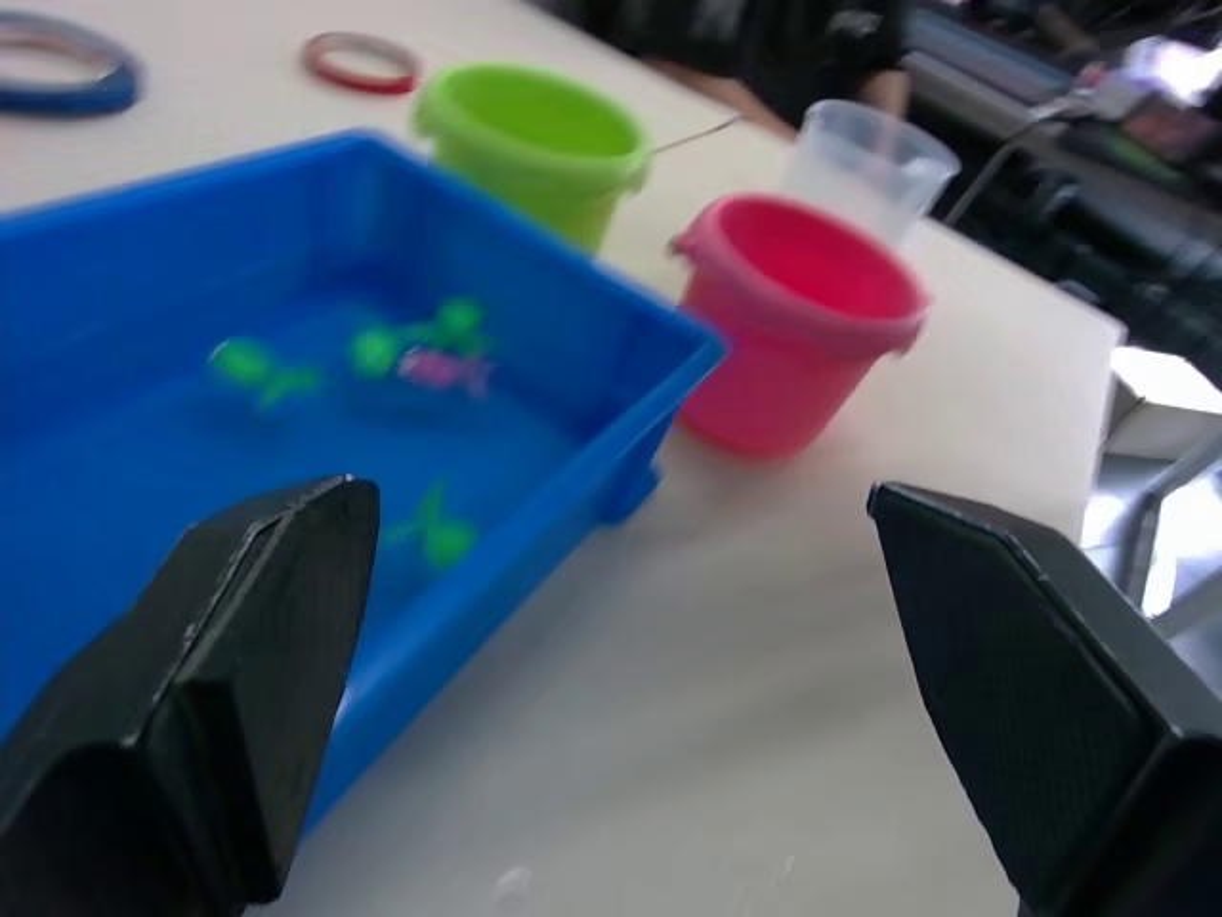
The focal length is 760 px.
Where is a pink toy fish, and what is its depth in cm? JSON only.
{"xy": [426, 367], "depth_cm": 31.0}
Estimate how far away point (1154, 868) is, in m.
0.06
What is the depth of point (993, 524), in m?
0.07
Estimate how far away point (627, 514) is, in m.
0.30
